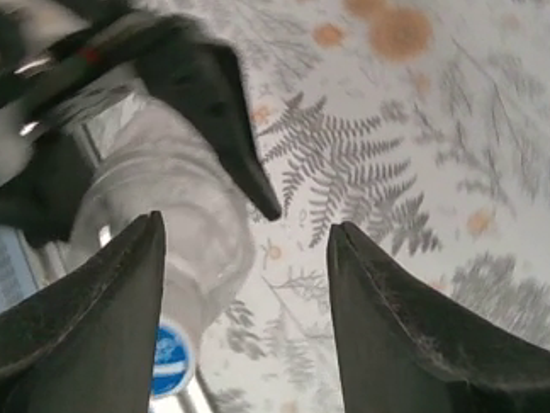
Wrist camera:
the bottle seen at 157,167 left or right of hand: left
